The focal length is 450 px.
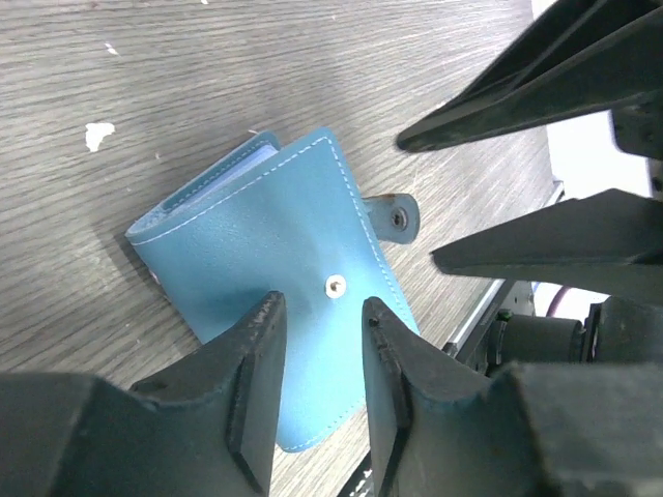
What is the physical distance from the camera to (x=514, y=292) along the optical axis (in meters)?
0.401

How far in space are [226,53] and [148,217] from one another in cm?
7.3

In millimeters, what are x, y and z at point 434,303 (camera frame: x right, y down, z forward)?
(70, 38, 303)

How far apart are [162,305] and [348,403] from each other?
80 mm

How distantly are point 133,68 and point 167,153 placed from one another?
28 millimetres

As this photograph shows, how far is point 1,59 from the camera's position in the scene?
0.115 m

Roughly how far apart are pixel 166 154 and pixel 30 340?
0.229 ft

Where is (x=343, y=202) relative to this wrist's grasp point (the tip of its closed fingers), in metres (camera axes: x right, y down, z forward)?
(0.007, -0.035, 0.010)

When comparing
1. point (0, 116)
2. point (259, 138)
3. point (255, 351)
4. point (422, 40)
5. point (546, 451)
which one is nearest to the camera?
point (546, 451)

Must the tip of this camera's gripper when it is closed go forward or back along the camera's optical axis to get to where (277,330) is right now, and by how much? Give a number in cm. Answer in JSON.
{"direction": "back", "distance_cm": 2.9}

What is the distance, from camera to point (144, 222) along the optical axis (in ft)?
0.469

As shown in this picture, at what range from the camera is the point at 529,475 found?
0.101ft

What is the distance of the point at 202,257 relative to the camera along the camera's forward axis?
135 millimetres

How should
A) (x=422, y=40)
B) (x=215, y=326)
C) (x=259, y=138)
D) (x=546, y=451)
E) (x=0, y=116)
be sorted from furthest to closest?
(x=422, y=40), (x=259, y=138), (x=215, y=326), (x=0, y=116), (x=546, y=451)

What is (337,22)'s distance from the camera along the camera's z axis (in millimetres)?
224

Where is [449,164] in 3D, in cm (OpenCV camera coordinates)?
(8.4, -6.1, 32.2)

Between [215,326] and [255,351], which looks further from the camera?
[215,326]

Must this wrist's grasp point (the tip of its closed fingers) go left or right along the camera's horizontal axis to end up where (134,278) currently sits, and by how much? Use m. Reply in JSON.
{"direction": "left", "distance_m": 0.060}

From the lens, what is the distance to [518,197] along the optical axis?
444 mm

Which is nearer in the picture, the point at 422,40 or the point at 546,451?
the point at 546,451

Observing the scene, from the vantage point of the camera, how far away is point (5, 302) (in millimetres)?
115

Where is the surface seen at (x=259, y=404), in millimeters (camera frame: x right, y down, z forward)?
(-14, 29, 84)

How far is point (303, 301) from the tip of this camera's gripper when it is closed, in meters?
0.010

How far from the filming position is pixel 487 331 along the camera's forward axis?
13.93 inches

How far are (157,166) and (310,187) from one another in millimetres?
51

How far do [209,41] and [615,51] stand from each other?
0.430 ft
